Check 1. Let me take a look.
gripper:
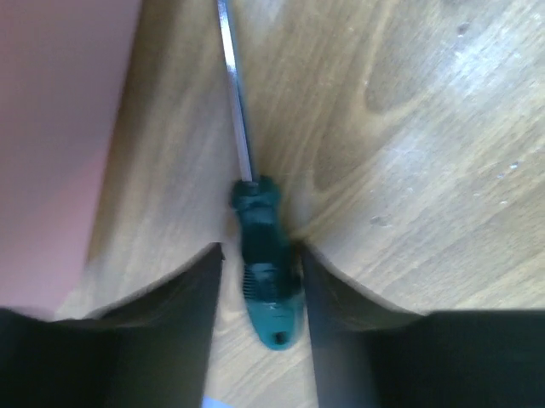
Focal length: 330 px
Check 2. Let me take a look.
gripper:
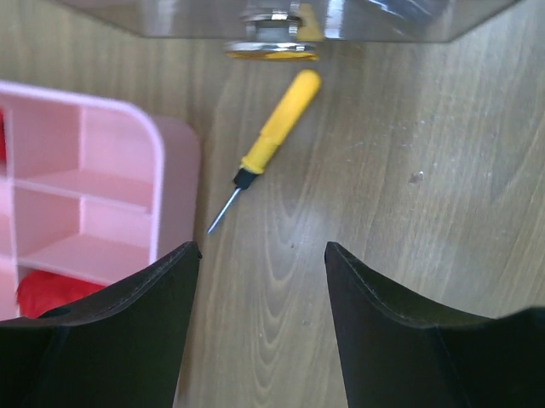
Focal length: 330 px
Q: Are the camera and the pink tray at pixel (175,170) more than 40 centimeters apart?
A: no
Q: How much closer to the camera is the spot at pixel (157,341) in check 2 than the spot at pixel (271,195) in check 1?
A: 3.0 centimeters
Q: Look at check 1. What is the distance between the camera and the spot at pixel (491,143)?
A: 10.8 centimeters
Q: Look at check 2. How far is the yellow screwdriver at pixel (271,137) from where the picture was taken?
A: 23.9 centimeters
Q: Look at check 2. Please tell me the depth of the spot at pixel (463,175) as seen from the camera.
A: 23.9 centimeters
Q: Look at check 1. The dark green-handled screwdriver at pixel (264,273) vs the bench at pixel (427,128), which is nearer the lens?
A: the bench
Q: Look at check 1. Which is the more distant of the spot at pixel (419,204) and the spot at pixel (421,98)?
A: the spot at pixel (419,204)
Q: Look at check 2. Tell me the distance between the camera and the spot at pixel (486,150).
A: 23.3 centimeters
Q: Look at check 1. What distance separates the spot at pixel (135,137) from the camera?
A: 13.0 centimeters
